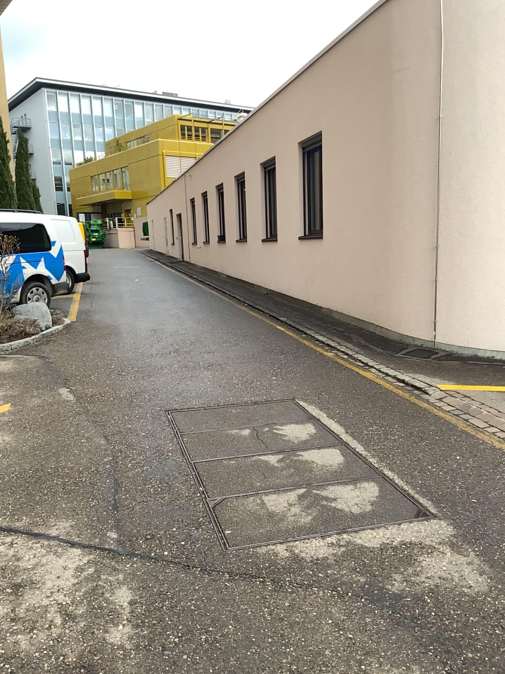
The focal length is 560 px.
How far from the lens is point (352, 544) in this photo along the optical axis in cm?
279

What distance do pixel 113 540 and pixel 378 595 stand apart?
132 centimetres

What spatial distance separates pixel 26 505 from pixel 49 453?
0.77 meters

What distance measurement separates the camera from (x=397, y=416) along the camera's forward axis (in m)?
4.71

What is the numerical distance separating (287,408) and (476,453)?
159 cm

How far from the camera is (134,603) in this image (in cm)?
235

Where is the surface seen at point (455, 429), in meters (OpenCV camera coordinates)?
(1.62, 0.79, 4.46)

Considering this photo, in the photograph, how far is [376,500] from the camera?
10.7ft

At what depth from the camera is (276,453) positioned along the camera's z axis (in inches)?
155

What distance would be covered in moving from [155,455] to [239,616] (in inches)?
70.7

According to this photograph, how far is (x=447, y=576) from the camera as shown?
2.54m

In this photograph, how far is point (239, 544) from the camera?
2791 millimetres

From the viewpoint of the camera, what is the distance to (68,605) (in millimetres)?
2338

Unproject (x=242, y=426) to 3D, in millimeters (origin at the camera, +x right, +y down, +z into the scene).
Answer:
(-75, 770, 4457)

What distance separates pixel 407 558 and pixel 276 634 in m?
0.82

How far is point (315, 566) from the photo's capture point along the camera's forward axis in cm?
261

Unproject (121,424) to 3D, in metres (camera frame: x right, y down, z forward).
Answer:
(-1.05, 0.76, 4.52)
